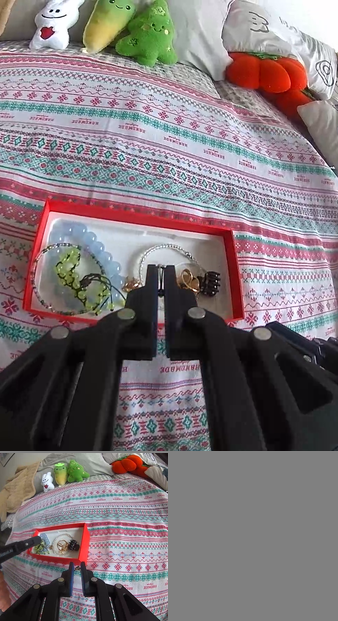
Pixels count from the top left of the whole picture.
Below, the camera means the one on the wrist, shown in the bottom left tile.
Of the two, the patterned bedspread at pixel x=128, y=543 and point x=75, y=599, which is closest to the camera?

point x=75, y=599

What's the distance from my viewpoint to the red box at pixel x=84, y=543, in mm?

about 180 mm

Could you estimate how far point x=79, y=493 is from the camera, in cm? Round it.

about 34 cm

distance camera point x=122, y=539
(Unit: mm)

about 192 mm

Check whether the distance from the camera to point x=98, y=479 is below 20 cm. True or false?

false

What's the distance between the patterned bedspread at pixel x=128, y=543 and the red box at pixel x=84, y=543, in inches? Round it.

about 5 in

